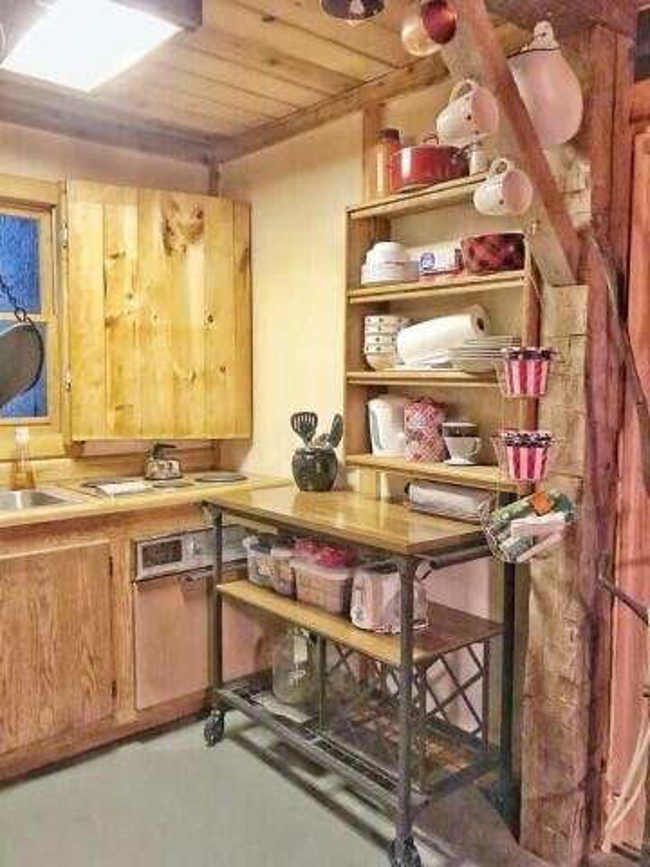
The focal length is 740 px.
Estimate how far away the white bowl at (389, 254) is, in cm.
240.0
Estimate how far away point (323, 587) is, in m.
2.326
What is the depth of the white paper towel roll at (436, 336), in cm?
223.0
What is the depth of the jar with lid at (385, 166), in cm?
241.1
